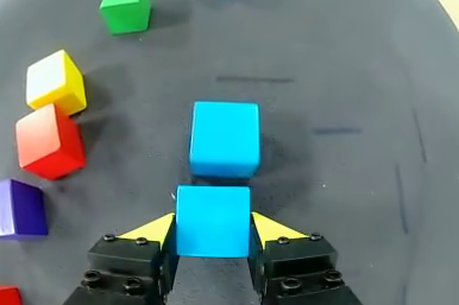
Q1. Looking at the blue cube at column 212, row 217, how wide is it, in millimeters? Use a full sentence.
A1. The real-world width of the blue cube at column 212, row 217 is close to 29 mm.

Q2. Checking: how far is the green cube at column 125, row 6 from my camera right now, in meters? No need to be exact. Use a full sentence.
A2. The estimated depth of the green cube at column 125, row 6 from the camera is 0.15 m.

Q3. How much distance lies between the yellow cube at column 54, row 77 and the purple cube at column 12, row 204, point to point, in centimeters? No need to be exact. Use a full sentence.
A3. From the yellow cube at column 54, row 77 to the purple cube at column 12, row 204 it is 8 cm.

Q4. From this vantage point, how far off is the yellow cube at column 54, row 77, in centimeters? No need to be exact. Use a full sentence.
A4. Along the camera's viewing axis, the yellow cube at column 54, row 77 is 12 cm out.

